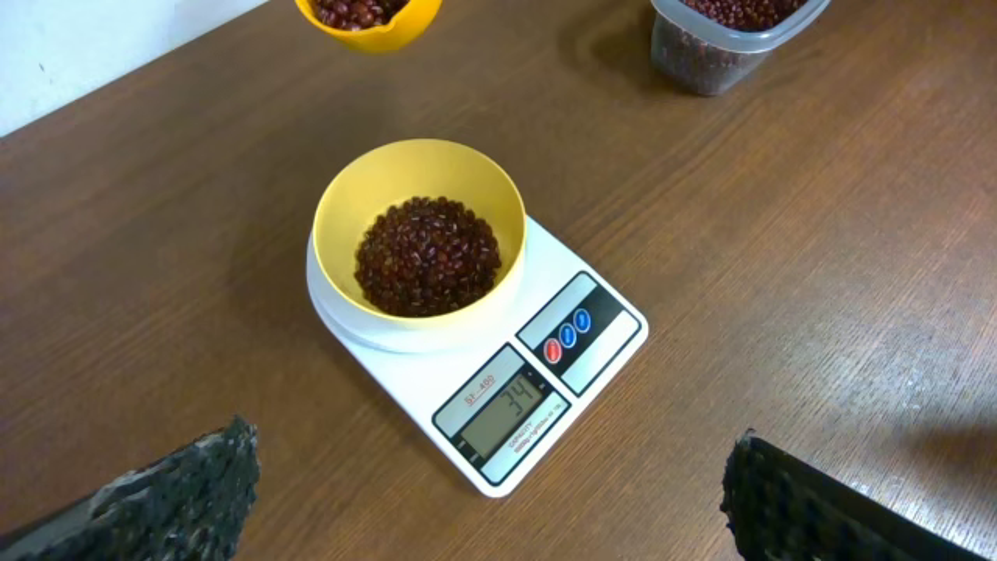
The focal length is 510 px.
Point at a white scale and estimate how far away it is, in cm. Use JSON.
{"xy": [493, 395], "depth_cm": 30.8}
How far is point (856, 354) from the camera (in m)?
0.348
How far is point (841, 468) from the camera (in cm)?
31.4
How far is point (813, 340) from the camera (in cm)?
35.1
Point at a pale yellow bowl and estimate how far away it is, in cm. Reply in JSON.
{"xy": [413, 169], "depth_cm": 32.3}
